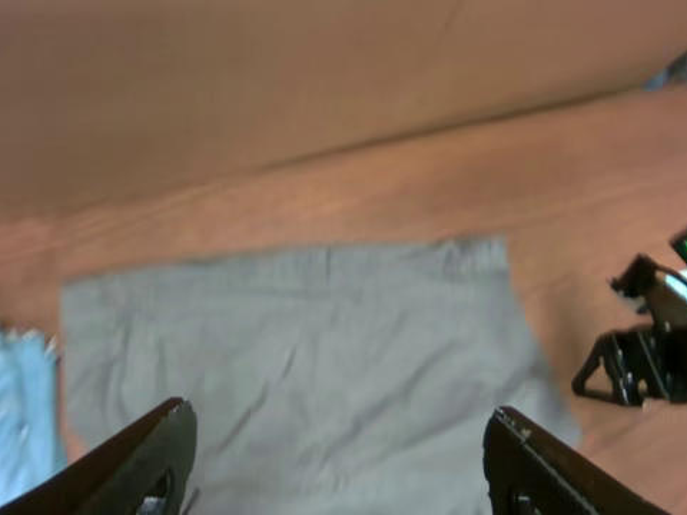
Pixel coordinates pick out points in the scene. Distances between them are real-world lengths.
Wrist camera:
Operator: How distant is point (205, 394) from point (437, 289)?
Robot: roughly 29.6 centimetres
Operator: How distant is point (10, 70) from point (196, 85)?
Robot: roughly 13.5 centimetres
Operator: How distant is point (468, 365) from point (99, 106)?
Robot: roughly 46.2 centimetres
Operator: How far away from the viewer does point (437, 289) sit?
Robot: roughly 57.9 centimetres
Operator: 90 centimetres — is point (468, 365) closer than that to the camera?
Robot: yes
